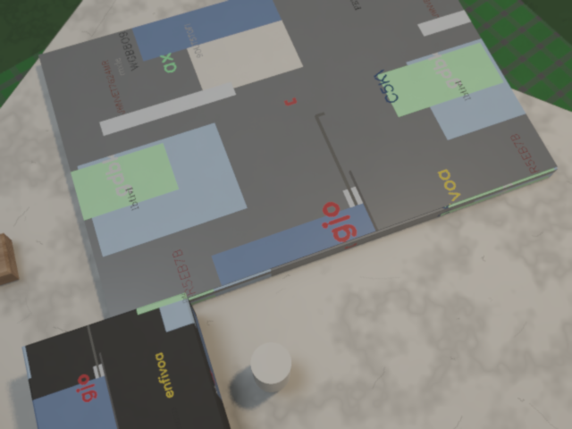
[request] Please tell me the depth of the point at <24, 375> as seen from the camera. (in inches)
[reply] 11.7 inches.
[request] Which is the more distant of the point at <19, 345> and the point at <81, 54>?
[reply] The point at <81, 54>.
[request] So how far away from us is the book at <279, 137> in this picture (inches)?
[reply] 13.1 inches.
